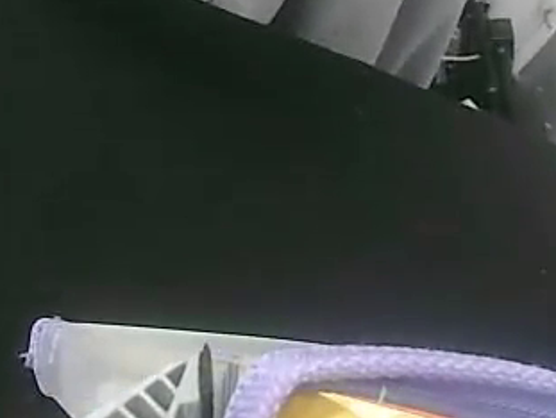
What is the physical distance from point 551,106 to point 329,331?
4.028 ft

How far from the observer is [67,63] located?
388 millimetres

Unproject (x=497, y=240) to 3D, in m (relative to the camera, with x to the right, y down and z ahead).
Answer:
(0.117, 0.017, 0.427)

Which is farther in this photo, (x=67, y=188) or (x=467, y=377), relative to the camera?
(x=67, y=188)

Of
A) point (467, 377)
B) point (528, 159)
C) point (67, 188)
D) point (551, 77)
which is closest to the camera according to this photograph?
point (467, 377)

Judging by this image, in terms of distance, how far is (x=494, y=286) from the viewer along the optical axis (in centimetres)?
40.7

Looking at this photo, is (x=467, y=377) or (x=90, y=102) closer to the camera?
(x=467, y=377)

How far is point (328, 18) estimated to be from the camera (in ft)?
2.103

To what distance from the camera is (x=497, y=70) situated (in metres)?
1.628

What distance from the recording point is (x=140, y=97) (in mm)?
393

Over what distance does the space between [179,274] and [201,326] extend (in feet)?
0.083

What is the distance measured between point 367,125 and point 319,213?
2.93 inches

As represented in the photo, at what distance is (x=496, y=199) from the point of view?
0.445 metres

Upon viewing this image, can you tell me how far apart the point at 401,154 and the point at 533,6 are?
4.174 ft

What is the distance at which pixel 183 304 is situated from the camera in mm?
337

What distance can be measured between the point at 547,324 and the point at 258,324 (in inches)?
6.21

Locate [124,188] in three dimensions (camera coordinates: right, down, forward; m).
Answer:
(-0.068, -0.009, 0.360)

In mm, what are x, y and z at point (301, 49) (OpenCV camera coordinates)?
(13, -90, 457)

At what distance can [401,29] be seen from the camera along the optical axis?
2.715ft

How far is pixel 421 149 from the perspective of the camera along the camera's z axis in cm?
44.6

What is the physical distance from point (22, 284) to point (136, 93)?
0.119m

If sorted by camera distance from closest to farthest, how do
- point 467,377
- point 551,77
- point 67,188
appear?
point 467,377 → point 67,188 → point 551,77
